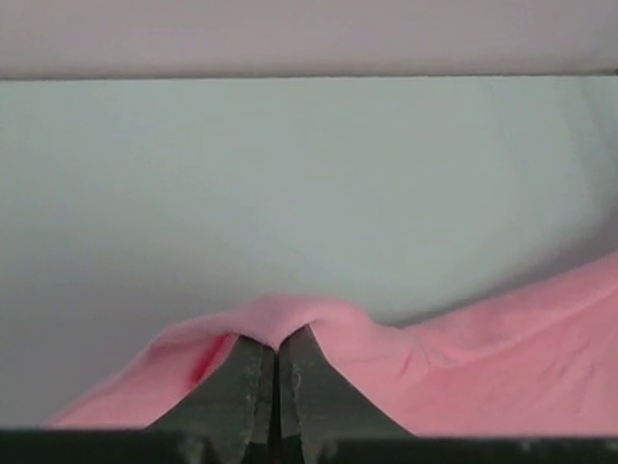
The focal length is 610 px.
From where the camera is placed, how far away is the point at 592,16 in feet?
1.544

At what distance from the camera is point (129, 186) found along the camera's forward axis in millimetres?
266

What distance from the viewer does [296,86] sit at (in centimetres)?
35.3

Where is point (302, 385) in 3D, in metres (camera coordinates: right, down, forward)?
(-0.001, 0.024, 0.096)

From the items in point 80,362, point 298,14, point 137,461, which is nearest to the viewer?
point 137,461

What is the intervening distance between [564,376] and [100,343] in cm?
32.9

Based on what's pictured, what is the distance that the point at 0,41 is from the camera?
218 millimetres

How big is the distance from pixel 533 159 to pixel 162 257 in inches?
13.73

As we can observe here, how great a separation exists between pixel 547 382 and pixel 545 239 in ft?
0.381

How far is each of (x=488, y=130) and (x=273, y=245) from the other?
0.793 ft

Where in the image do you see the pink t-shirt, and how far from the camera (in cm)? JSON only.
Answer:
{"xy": [528, 360], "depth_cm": 40.9}

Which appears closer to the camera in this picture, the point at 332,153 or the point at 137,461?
the point at 137,461

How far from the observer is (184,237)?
0.901ft

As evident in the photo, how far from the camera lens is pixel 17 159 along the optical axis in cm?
23.8

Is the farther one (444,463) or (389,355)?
(389,355)

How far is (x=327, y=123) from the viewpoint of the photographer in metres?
0.360

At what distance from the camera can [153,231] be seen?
0.266m

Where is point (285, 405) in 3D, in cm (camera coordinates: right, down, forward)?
(-0.4, 2.5, 8.9)
